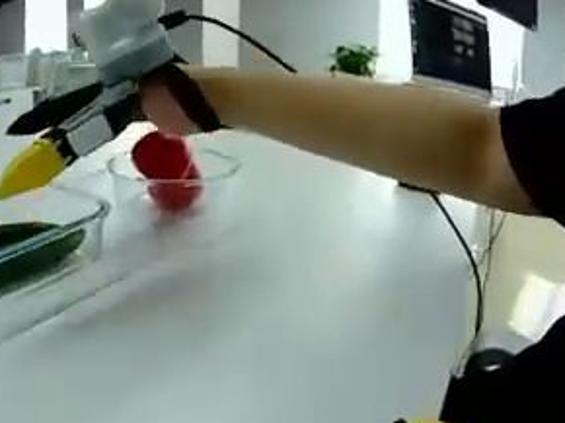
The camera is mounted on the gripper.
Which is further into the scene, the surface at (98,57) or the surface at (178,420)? the surface at (98,57)
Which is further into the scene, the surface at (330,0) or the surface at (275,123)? the surface at (330,0)
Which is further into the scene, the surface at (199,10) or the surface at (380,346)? the surface at (199,10)
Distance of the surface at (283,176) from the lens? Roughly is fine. about 27 inches
